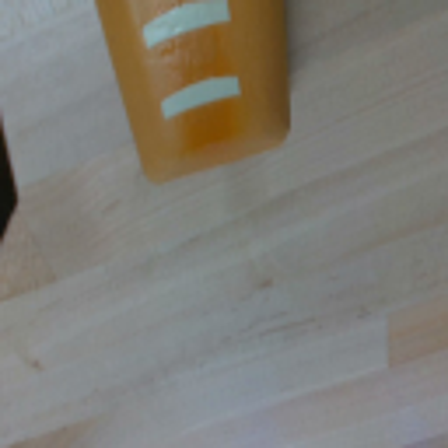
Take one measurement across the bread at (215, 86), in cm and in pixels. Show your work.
True size ≈ 4.5 cm
Endpoints: (125, 91), (289, 83)
Apparent size = √((289 - 125)² + (91 - 83)²) = 164 px
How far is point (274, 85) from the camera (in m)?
0.12
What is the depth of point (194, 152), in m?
0.12
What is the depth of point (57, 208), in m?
0.16
